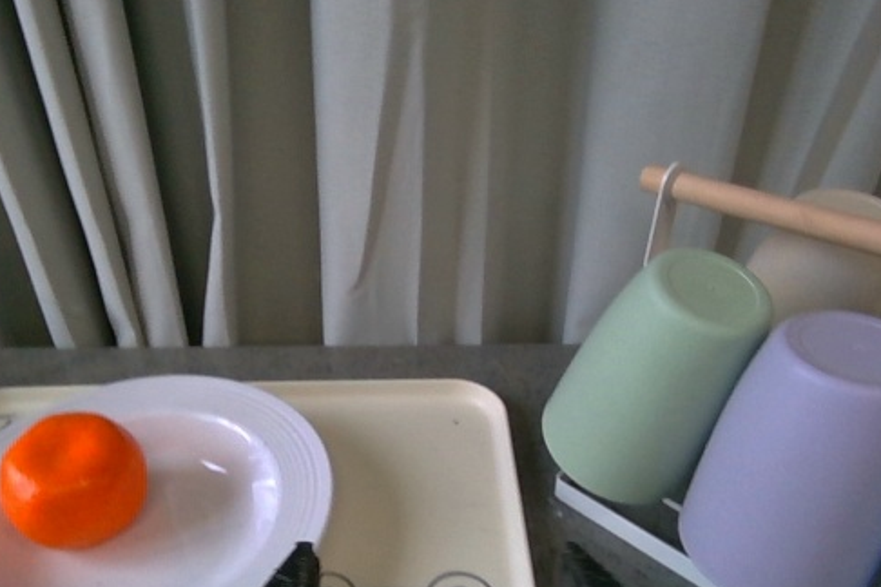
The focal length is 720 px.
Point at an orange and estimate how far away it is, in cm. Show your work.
Location: (71, 479)
Edges: (71, 412), (71, 548)
Apparent size = 548 - 412 = 136 px
Real size: about 7.2 cm
Depth = focal length * real size / apparent size = 720 * 7.2 / 136 = 38.1 cm
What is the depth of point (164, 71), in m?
0.454
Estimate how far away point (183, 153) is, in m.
0.486
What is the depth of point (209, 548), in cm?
39.5
